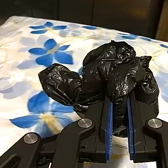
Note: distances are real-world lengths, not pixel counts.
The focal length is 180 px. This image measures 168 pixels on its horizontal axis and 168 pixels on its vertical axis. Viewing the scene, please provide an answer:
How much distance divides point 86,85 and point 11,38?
333 millimetres

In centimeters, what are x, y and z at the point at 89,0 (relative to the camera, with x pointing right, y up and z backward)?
(2.0, 50.4, -98.4)

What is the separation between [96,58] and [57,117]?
119mm

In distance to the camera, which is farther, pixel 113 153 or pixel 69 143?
pixel 113 153

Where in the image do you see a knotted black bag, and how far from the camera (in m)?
[113,73], 0.113 m

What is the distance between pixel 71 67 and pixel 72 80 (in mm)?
190

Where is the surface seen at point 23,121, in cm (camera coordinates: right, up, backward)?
(-8.0, -5.0, -21.8)

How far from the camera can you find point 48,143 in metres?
0.082

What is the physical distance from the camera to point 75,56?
1.154 ft

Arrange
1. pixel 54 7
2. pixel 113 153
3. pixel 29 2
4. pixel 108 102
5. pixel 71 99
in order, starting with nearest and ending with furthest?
pixel 108 102 < pixel 71 99 < pixel 113 153 < pixel 29 2 < pixel 54 7

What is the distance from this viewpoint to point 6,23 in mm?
498

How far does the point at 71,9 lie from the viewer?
3.719 feet

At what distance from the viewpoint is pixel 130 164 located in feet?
0.611

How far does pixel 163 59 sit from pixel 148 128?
331 mm

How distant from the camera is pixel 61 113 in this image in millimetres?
236

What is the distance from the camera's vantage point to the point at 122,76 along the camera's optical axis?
0.108 metres

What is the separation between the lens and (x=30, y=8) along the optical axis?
1.151 metres

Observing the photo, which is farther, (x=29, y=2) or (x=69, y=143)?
(x=29, y=2)
